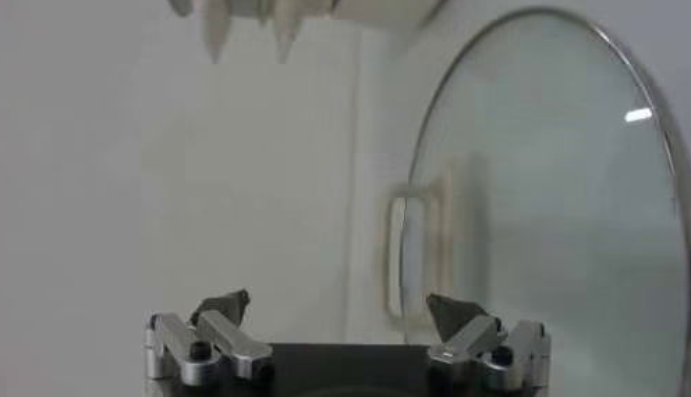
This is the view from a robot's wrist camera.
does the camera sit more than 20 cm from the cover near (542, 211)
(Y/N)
Y.

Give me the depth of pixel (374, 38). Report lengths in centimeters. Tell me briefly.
From the lens, pixel (374, 38) is about 59 cm away.

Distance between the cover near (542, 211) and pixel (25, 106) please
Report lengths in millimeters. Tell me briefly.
The Euclidean distance from the cover near (542, 211) to pixel (25, 106) measures 679 mm.

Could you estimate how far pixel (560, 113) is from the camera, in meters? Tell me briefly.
From the viewpoint of this photo, pixel (560, 113) is 0.24 m away.

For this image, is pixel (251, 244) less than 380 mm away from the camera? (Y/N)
N.

